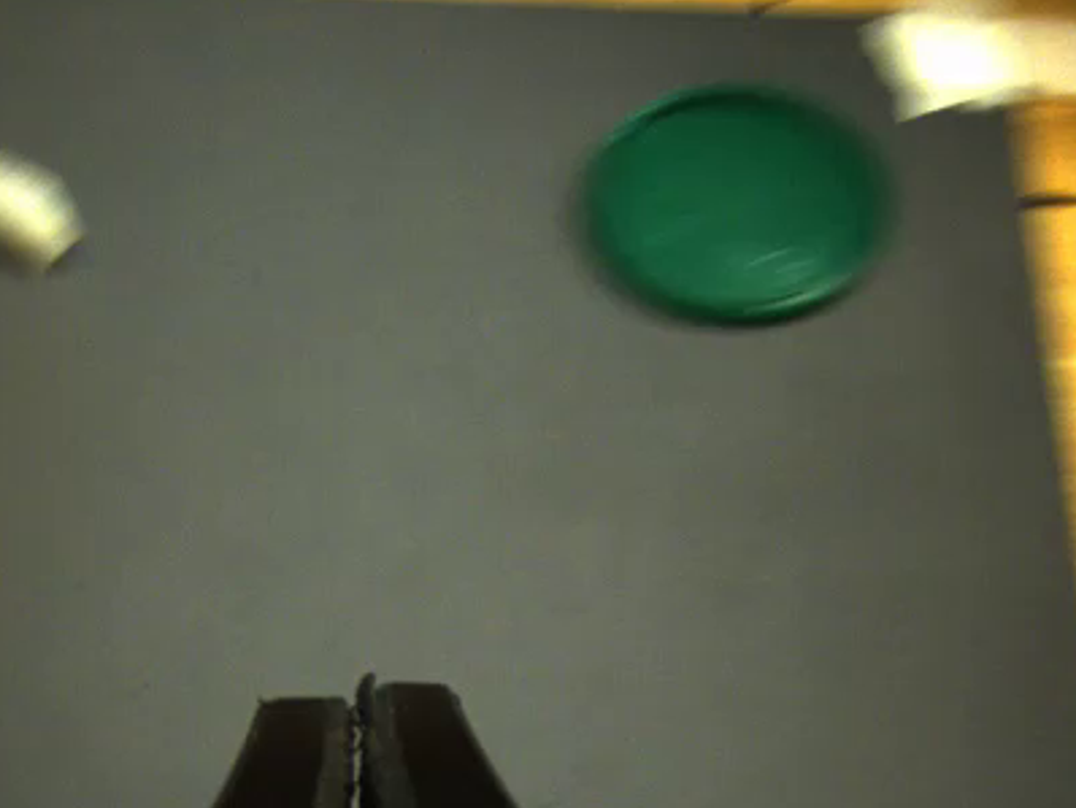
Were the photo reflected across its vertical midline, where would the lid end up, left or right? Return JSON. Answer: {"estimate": "left"}
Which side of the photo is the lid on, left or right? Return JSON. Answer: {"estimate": "right"}
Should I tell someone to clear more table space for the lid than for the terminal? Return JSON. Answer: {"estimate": "yes"}
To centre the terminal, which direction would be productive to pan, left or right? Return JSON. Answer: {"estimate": "left"}
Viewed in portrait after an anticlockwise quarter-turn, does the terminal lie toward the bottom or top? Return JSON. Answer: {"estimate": "bottom"}
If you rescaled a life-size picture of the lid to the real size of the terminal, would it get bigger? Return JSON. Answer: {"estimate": "no"}
